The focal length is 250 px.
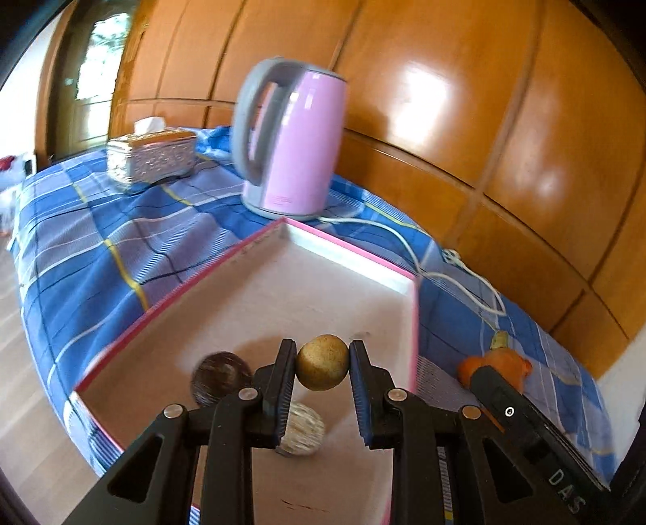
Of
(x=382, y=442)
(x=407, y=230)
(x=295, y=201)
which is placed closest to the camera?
(x=382, y=442)

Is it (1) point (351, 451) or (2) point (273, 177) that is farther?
(2) point (273, 177)

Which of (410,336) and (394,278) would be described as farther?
(394,278)

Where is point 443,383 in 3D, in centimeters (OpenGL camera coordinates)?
(12.6, -10.6, -21.8)

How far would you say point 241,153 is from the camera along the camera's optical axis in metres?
0.271

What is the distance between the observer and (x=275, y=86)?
0.836 feet

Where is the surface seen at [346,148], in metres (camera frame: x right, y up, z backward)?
(0.056, 0.289, -0.485)

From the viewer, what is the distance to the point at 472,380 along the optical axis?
0.116m

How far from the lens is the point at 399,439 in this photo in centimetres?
6.0

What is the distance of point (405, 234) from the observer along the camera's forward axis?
47.1 cm

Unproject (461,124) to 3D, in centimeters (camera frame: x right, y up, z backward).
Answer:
(27.6, 30.8, -35.6)

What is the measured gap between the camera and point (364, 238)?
40.6cm

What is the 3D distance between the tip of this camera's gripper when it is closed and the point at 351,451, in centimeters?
8.4

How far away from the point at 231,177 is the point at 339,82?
293mm

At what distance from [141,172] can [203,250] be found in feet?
0.809

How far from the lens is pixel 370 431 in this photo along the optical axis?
0.064 m

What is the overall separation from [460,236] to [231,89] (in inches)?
27.96

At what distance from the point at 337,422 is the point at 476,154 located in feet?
1.660

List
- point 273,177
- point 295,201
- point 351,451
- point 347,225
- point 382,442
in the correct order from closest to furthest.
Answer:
point 382,442 < point 351,451 < point 273,177 < point 295,201 < point 347,225

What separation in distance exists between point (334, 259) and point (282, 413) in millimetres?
257

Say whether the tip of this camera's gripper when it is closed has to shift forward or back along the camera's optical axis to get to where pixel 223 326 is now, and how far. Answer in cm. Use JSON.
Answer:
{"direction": "forward", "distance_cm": 5.8}

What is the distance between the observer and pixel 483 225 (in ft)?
1.406

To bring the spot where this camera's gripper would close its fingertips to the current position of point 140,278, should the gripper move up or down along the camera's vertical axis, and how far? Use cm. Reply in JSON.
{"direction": "up", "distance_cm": 3.7}

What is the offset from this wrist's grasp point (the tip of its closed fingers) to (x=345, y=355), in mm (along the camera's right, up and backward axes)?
(12, -1, 17)

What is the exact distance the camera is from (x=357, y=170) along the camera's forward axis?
498 mm

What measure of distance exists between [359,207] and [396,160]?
132 mm

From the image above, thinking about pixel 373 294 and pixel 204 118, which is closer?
pixel 373 294
